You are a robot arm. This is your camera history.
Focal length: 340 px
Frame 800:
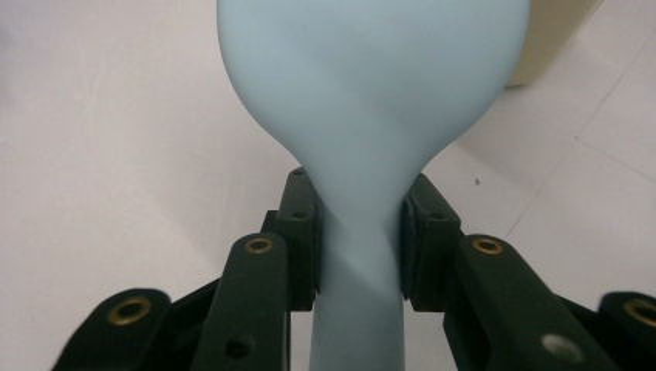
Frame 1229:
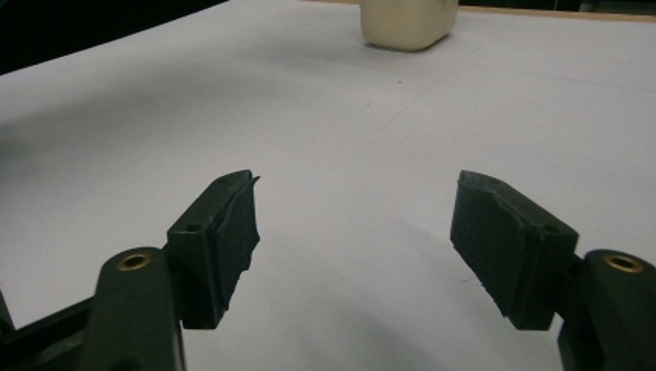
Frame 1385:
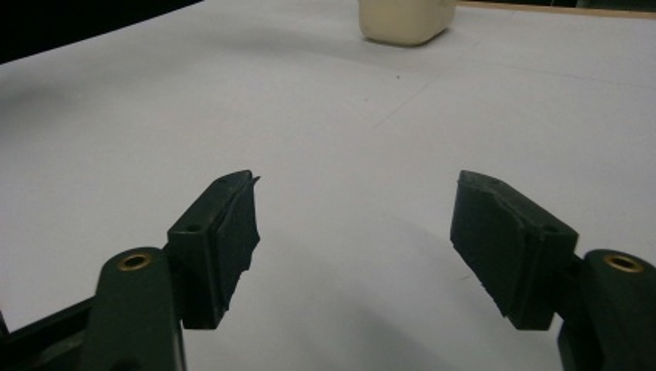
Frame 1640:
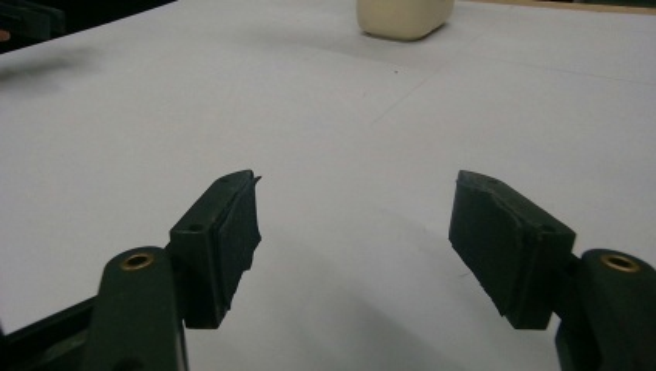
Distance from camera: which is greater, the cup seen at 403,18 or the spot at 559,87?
cup seen at 403,18
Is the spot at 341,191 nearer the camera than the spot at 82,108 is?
yes
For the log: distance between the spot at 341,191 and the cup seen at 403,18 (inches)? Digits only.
8.3
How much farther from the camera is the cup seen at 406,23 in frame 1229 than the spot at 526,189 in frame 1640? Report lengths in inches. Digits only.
5.6
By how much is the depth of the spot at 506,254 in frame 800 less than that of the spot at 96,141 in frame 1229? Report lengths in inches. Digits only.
7.9
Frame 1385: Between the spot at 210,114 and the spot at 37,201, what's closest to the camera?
spot at 37,201
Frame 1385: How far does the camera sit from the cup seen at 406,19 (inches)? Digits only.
12.1
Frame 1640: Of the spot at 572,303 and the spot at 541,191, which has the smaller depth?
spot at 572,303
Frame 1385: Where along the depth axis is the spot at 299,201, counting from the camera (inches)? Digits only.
7.2
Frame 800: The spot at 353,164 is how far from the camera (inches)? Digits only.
3.1
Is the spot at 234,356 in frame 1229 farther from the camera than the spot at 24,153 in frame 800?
no
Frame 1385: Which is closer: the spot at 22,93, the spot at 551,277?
spot at 551,277
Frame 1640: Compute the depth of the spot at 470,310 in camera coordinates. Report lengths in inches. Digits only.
4.9
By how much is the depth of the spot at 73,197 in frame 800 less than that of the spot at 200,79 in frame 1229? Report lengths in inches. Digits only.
5.4
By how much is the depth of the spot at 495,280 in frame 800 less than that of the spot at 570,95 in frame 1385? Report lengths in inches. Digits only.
6.8
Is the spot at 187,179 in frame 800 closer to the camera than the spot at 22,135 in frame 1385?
yes
